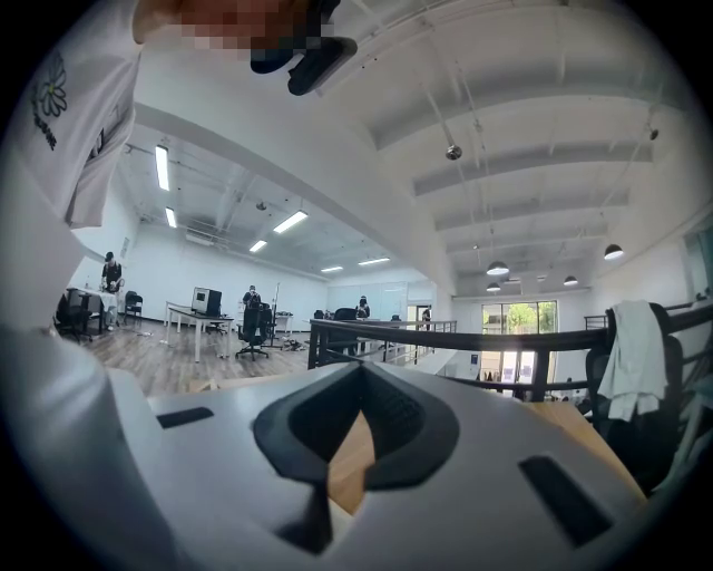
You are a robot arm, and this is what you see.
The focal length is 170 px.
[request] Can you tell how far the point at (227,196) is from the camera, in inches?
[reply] 114.3 in
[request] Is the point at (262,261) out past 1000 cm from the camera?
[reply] no
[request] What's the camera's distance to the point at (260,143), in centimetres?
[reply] 93.7 cm
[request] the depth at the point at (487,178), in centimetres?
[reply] 239.9 cm
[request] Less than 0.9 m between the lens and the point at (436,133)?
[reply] no
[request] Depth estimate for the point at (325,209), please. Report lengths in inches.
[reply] 65.1 in
